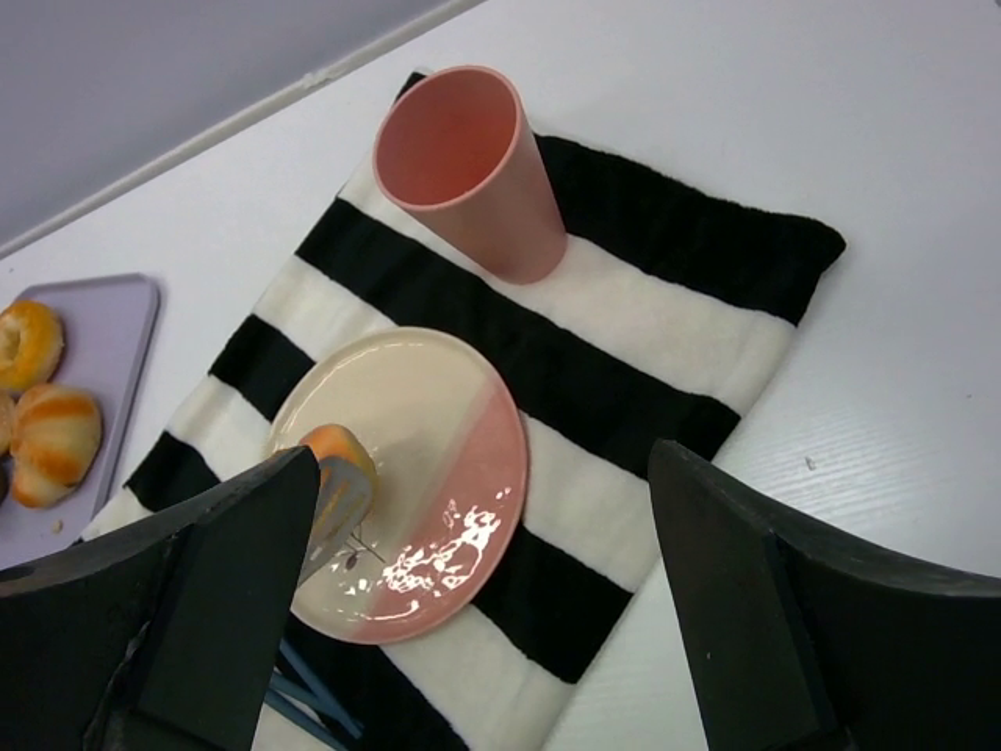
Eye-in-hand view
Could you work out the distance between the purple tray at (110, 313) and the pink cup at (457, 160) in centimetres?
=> ~42.1 centimeters.
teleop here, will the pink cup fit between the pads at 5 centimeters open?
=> No.
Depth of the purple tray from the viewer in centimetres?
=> ~59.5 centimeters.
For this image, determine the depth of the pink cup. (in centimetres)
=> ~37.7 centimeters.
